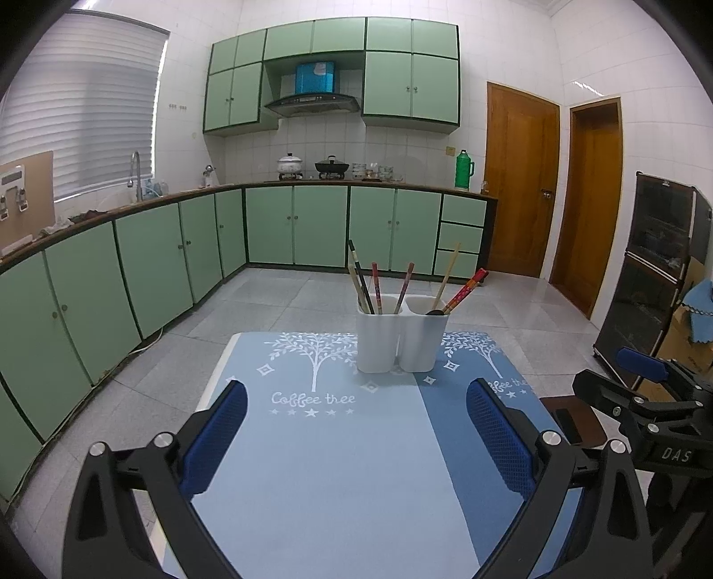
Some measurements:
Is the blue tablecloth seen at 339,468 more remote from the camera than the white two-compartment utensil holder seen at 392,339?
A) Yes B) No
B)
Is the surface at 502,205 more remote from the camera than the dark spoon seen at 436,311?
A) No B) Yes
B)
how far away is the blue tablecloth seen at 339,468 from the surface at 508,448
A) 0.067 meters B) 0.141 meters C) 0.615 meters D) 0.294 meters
D)
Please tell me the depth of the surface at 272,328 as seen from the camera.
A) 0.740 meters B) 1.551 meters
B)
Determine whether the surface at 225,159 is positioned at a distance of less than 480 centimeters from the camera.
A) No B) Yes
B)
